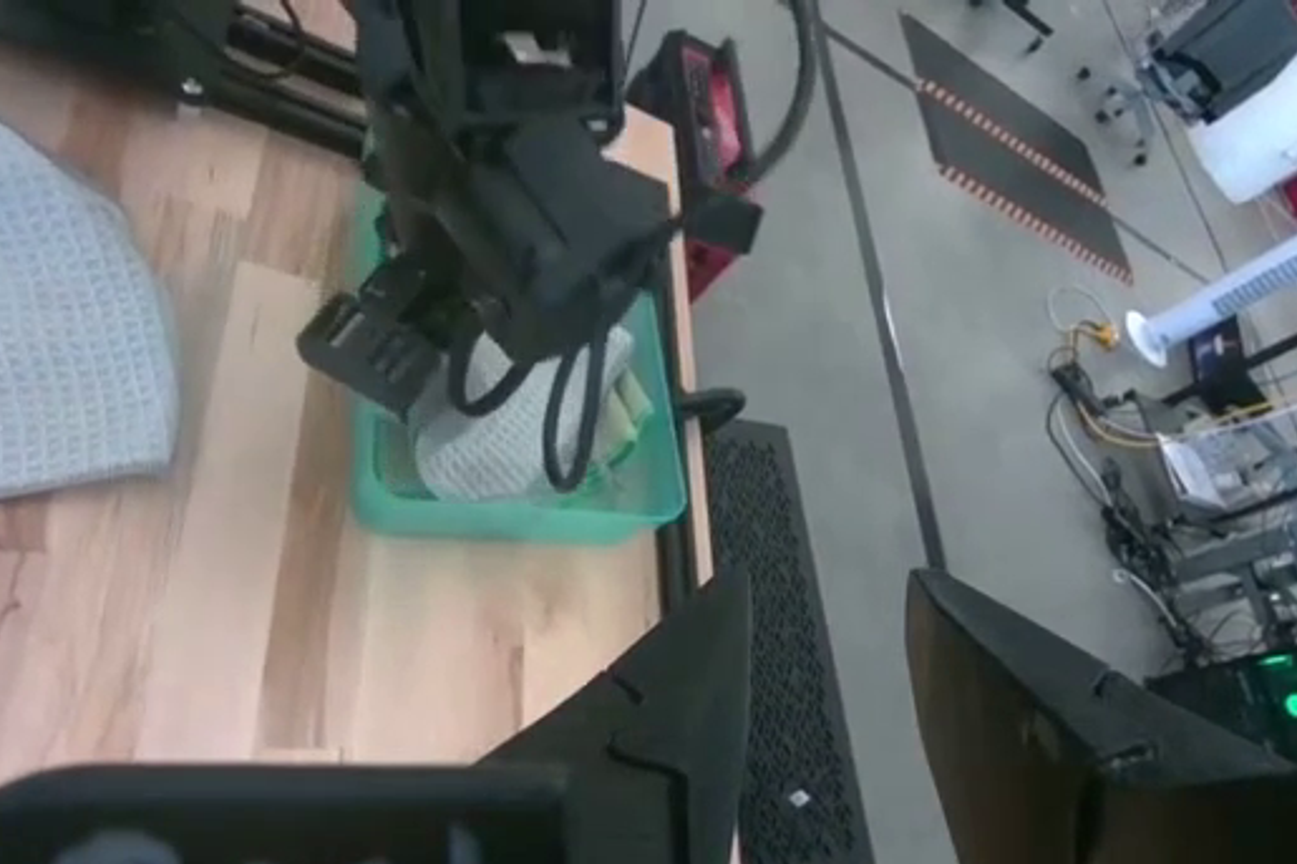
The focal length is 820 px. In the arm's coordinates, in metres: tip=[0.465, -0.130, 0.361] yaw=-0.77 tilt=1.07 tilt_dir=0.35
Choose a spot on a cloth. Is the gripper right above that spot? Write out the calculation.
Cloth: at (56, 311)
Going straight down, the gripper lands at: (254, 839)
Error right in the picture ≈ -0.147 m
Error up in the picture ≈ 0.208 m
Picture right, in the arm's axes = (cos(yaw), sin(yaw)) = (cos(-0.77), sin(-0.77)) = (0.718, -0.696)
Picture up, in the arm's axes = (-sin(yaw), cos(yaw)) = (0.696, 0.718)
Move = error right × picture right + error up × picture up = -0.147 × (0.718, -0.696) + 0.208 × (0.696, 0.718) = (0.039, 0.252) m
Goal = tip + move = (0.465, -0.130) + (0.039, 0.252) = (0.504, 0.122) m
Distance to move = √(0.039² + 0.252²) = 0.255 m
Lined up (within 0.02 m)? 0.255 ≥ 0.02, so no
